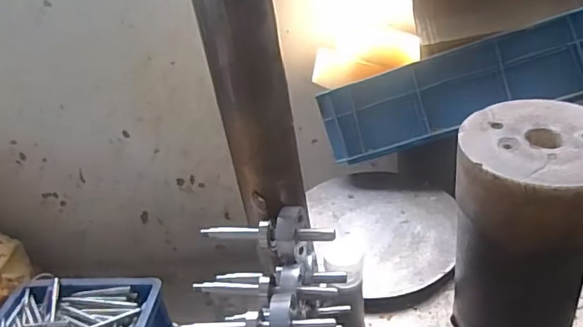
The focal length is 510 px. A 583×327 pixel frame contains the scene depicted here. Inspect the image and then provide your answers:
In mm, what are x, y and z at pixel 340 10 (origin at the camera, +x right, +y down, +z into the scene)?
(97, -299, 1004)

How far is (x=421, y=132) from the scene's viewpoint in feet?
2.499

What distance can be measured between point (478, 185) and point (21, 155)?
3.702 ft

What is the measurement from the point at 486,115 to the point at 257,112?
22.9cm

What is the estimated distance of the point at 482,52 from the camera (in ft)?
2.369

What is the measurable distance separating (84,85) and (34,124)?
16.4cm

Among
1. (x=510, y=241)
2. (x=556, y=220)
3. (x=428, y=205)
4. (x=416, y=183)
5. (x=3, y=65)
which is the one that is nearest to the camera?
(x=556, y=220)

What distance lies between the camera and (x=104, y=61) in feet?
3.719

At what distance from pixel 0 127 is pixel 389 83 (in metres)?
0.938

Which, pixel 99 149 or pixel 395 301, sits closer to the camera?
pixel 395 301

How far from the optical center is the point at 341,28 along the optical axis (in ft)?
3.337

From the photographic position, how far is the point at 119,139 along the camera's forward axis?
3.945ft

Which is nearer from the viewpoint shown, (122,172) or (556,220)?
(556,220)

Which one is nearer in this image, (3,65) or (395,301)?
(395,301)

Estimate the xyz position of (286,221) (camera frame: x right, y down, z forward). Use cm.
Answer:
(-0.4, 5.3, 46.8)

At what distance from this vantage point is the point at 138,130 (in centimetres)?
119.2

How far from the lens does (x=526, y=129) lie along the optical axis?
47.2cm

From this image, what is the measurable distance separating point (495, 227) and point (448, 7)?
0.432 metres

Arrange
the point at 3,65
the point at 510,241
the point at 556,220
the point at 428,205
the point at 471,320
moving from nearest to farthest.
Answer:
the point at 556,220 < the point at 510,241 < the point at 471,320 < the point at 428,205 < the point at 3,65

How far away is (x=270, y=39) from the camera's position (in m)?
0.423

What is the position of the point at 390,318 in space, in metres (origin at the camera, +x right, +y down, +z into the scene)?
(0.121, 0.191, 0.622)

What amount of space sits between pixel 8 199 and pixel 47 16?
500 mm

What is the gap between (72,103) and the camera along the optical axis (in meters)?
1.185
